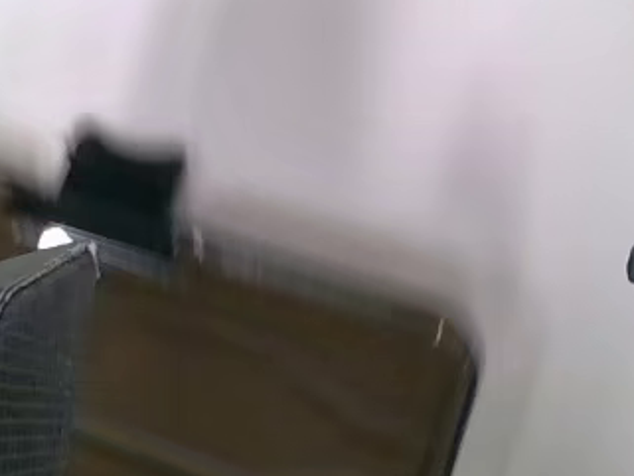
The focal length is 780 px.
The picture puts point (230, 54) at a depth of 7.7 in.
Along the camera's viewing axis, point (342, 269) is 7.2 in out.
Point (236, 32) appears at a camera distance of 7.8 in.
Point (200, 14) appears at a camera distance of 7.8 in.
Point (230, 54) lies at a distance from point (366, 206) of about 2.1 in.
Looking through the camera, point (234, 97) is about 7.6 in away.
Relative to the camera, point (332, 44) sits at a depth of 7.6 in.
